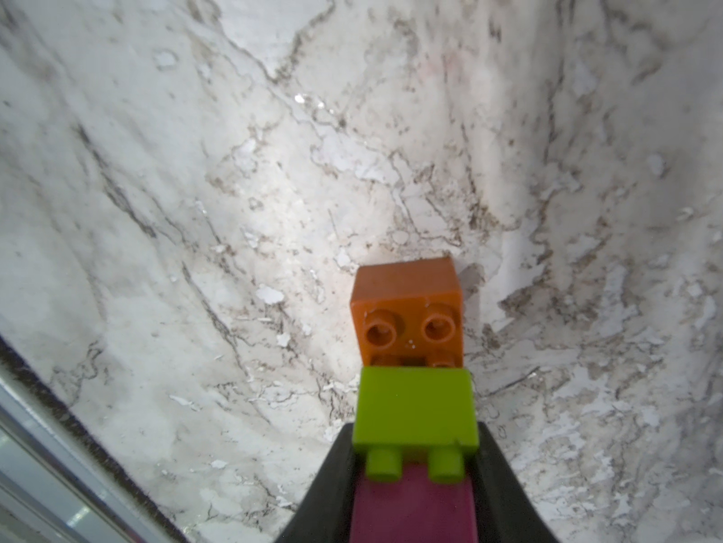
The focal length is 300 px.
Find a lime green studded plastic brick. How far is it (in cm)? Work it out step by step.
Pixel: (414, 410)
Edge pixels: (354, 423), (476, 426)
Size in the image = sqrt((476 - 354)^2 + (426 - 423)^2) = 122 px
True size ≈ 3.1 cm
Distance from the camera = focal length * true size / size in the image = 300 * 3.1 / 122 = 7.6 cm
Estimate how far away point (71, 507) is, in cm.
15.6
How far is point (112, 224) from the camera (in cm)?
9.2
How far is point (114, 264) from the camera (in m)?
0.098
